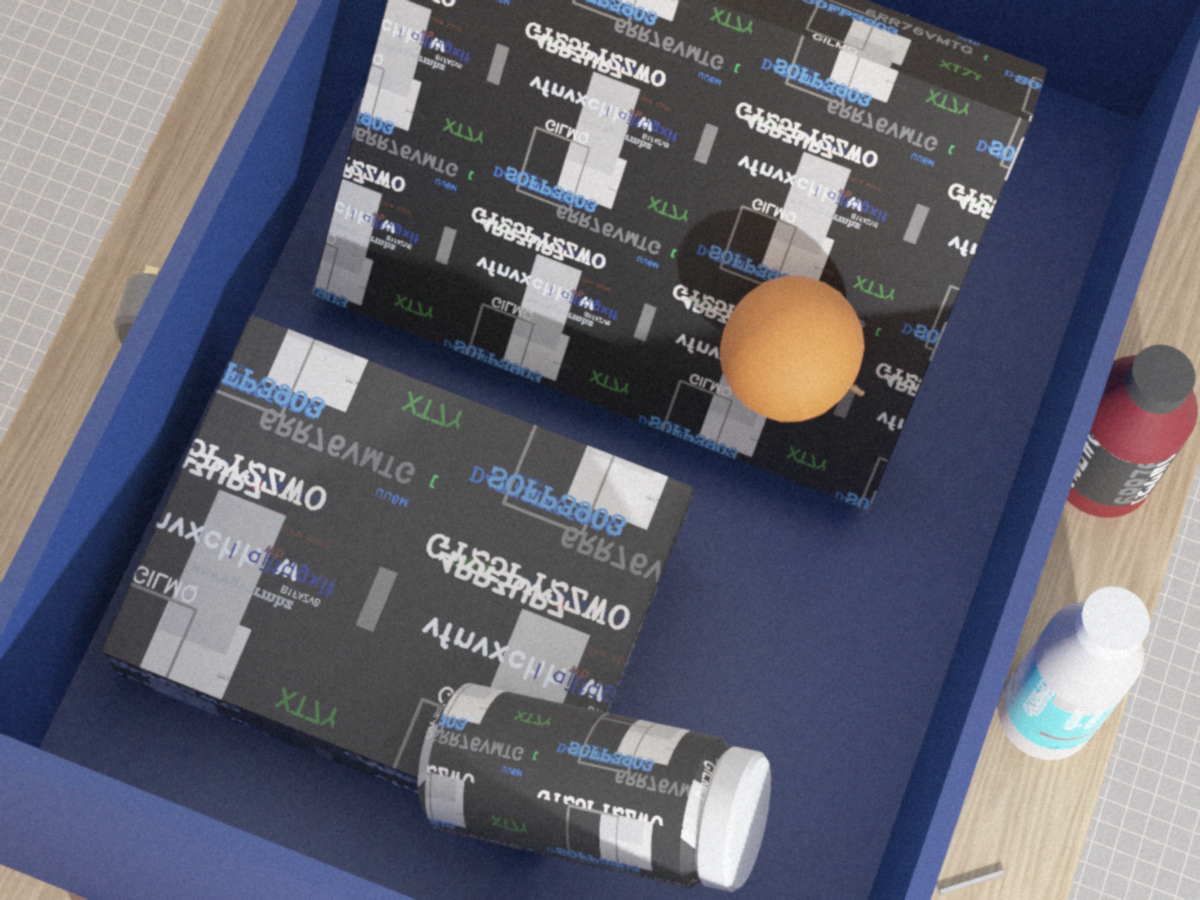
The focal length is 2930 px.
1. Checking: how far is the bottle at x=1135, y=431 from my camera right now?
1.38 m
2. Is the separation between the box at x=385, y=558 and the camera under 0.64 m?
No
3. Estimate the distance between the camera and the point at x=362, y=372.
1.34 m
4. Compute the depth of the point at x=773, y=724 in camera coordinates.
1.39 m
